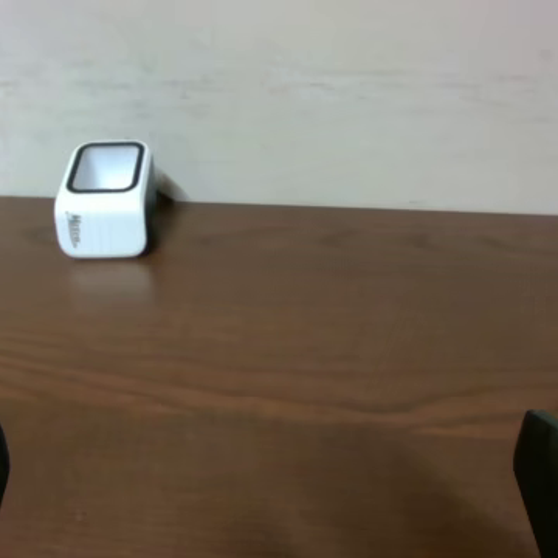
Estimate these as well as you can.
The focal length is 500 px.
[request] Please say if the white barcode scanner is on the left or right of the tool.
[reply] left
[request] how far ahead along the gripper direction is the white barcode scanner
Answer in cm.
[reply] 38.9 cm
